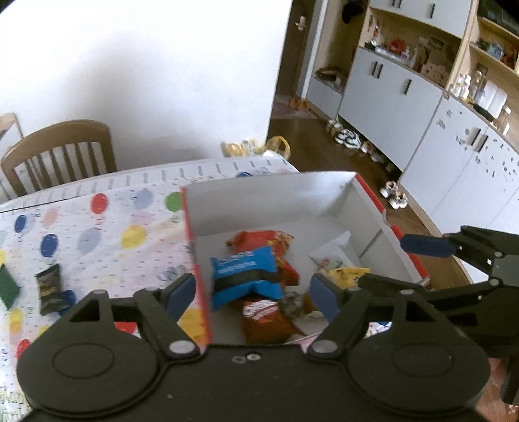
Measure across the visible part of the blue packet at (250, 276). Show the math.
Actual span ≈ 7.4 cm
Endpoints: (213, 282), (276, 272)
Span in pixels = √((276 − 213)² + (282 − 272)²) = 64 px
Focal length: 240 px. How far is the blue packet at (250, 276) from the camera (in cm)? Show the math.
Depth = focal length × actual span ÷ span in pixels = 240 × 7.4 ÷ 64 = 27.8 cm
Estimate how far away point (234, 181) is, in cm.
31.8
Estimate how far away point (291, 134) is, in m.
2.173
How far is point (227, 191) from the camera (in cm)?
32.7
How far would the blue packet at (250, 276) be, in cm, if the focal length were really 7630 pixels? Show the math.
Depth = focal length × actual span ÷ span in pixels = 7630 × 7.4 ÷ 64 = 882.2 cm
